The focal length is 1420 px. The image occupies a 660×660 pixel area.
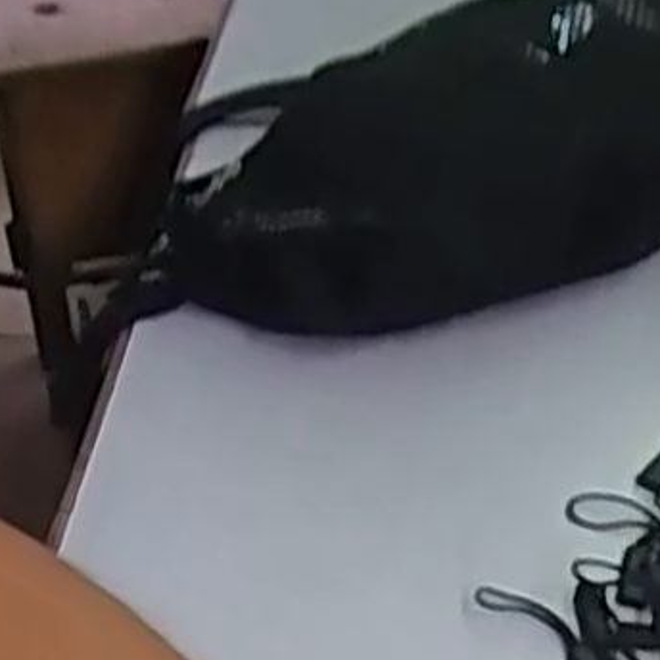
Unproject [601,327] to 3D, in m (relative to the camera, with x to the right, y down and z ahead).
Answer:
(0.103, -0.001, 0.552)

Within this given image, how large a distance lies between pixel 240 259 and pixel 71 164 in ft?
2.32

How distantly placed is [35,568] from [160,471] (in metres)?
0.13

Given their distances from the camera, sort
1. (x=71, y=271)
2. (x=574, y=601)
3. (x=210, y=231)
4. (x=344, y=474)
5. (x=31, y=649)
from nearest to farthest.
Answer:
(x=31, y=649), (x=574, y=601), (x=344, y=474), (x=210, y=231), (x=71, y=271)

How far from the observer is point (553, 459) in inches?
19.54

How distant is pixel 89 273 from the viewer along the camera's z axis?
4.274ft

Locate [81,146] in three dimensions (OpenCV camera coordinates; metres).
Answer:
(-0.205, -0.150, 1.177)

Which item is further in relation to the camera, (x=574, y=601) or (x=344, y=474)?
(x=344, y=474)

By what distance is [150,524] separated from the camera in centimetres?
48.1

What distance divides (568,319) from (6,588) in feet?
0.89

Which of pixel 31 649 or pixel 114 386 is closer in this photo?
pixel 31 649

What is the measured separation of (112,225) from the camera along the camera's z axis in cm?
120.0

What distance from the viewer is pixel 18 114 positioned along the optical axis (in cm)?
123.7

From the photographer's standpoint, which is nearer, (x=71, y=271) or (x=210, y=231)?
(x=210, y=231)

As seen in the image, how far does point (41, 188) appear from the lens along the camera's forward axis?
1.27 meters

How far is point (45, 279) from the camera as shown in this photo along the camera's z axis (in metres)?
1.39

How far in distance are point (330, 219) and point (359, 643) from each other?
152 millimetres

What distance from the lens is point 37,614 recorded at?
14.00 inches

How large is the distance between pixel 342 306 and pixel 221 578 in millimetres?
112

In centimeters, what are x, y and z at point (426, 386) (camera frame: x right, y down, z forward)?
(3.5, 2.1, 52.5)

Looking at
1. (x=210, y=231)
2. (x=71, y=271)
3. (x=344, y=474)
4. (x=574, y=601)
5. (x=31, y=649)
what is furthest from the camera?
(x=71, y=271)

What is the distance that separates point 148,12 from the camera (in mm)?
1216
